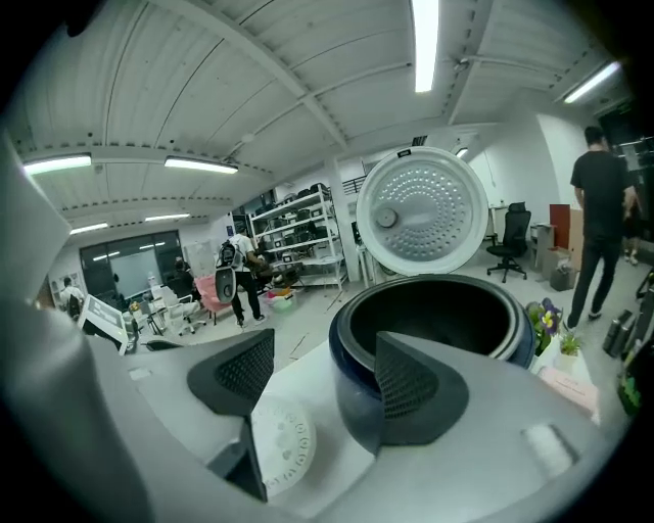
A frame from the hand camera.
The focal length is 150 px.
The actual distance between the surface at (341, 301) and the surface at (410, 174) is close to 7 ft.
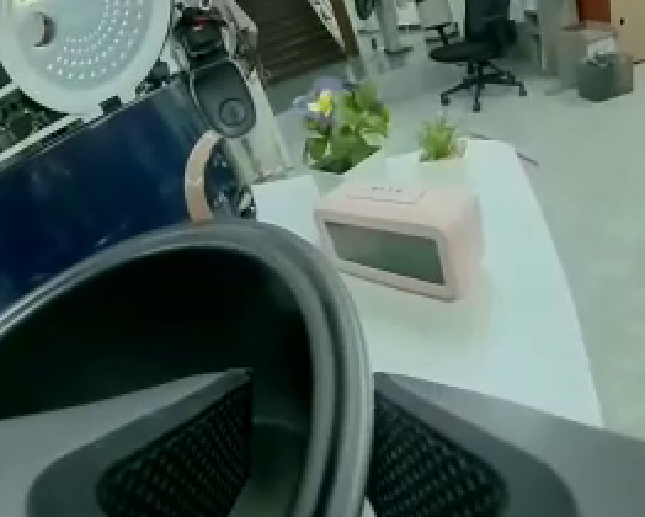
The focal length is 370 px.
The actual distance between the surface at (599, 146) and the surface at (392, 77) is close to 7 ft.
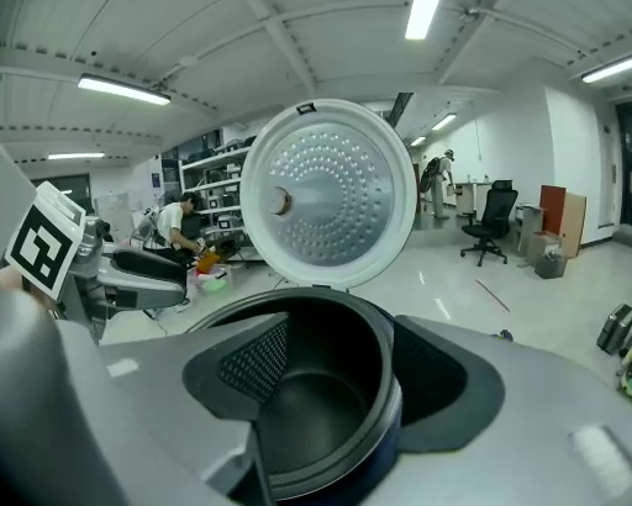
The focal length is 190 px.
The actual distance between the surface at (456, 275) and the surface at (312, 198) is close to 7 ft.
